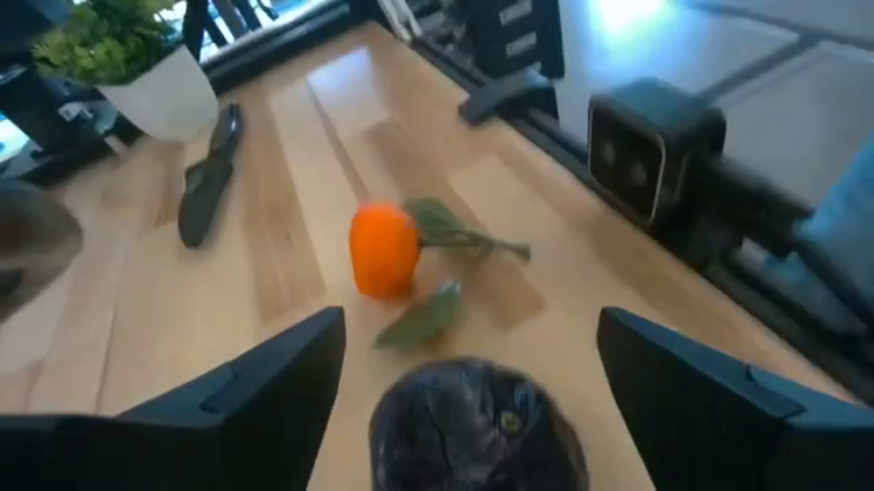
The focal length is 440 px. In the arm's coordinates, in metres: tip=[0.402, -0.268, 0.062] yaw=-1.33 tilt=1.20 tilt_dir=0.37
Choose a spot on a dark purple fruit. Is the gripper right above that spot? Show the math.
Dark purple fruit: at (470, 423)
Where the gripper would land: (499, 371)
Offset right in the picture ≈ -0.009 m
Offset up in the picture ≈ -0.014 m
Picture right, in the arm's axes = (cos(yaw), sin(yaw)) = (cos(-1.33), sin(-1.33)) = (0.238, -0.971)
Picture up, in the arm's axes = (-sin(yaw), cos(yaw)) = (0.971, 0.238)
Move = offset right × picture right + offset up × picture up = -0.009 × (0.238, -0.971) + (-0.014) × (0.971, 0.238) = (-0.016, 0.005) m
New position = tip + move = (0.402, -0.268) + (-0.016, 0.005) = (0.386, -0.263) m
Length of the move = √((-0.016)² + 0.005²) = 0.017 m
Lined up (within 0.02 m)? 0.017 < 0.02, so yes
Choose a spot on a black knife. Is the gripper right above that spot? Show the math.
Black knife: at (206, 177)
Where the gripper would land: (499, 371)
Offset right in the picture ≈ -0.209 m
Offset up in the picture ≈ 0.215 m
Picture right, in the arm's axes = (cos(yaw), sin(yaw)) = (cos(-1.33), sin(-1.33)) = (0.238, -0.971)
Picture up, in the arm's axes = (-sin(yaw), cos(yaw)) = (0.971, 0.238)
Move = offset right × picture right + offset up × picture up = -0.209 × (0.238, -0.971) + 0.215 × (0.971, 0.238) = (0.159, 0.254) m
New position = tip + move = (0.402, -0.268) + (0.159, 0.254) = (0.561, -0.014) m
Length of the move = √(0.159² + 0.254²) = 0.300 m
Lined up (within 0.02 m)? 0.300 ≥ 0.02, so no
